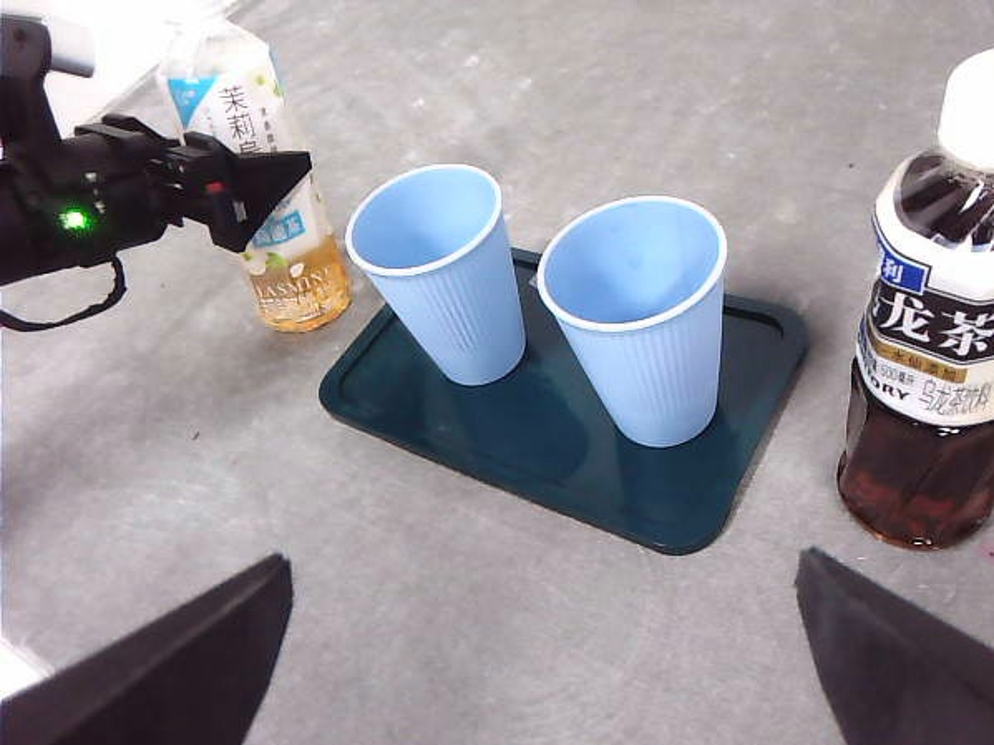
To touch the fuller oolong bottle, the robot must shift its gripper 11.8 centimetres to the right, 1.3 centimetres up and 11.1 centimetres forward.
